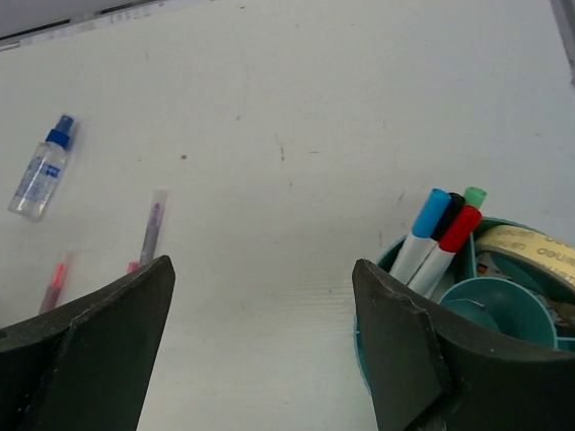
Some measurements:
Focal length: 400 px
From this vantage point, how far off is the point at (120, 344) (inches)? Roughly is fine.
4 in.
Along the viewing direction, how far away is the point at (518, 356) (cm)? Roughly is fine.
6 cm.
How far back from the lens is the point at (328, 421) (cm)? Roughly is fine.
32 cm.
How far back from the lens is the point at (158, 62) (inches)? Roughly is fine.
19 in.
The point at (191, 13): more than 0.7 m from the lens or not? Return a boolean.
False
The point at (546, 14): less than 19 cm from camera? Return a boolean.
False
